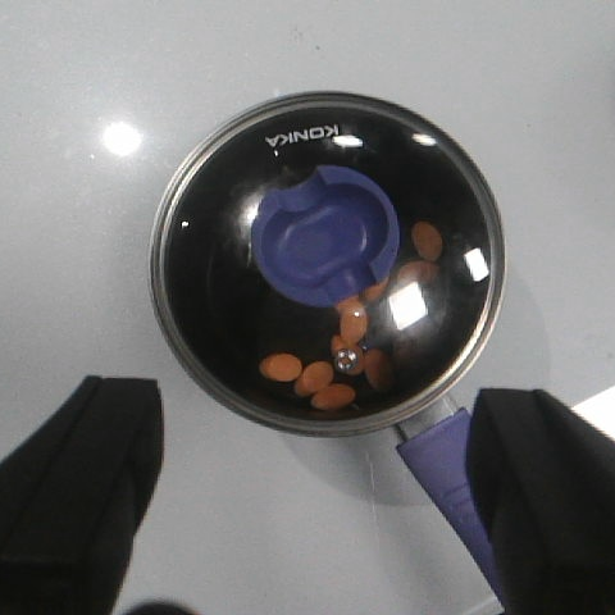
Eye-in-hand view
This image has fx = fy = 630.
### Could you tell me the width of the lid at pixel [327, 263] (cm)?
17.0

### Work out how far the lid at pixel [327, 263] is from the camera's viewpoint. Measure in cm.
25.8

